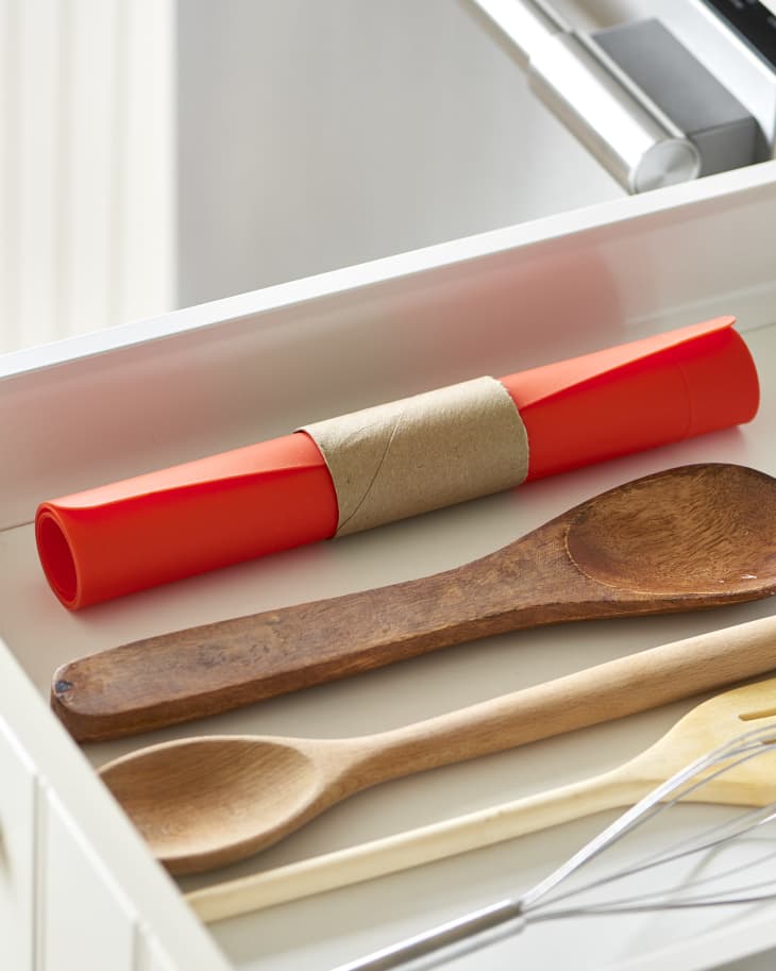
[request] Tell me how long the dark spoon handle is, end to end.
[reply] around 22 centimetres
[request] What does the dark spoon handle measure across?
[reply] It measures about 3 centimetres.
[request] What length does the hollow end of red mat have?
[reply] Estimated 4 centimetres.
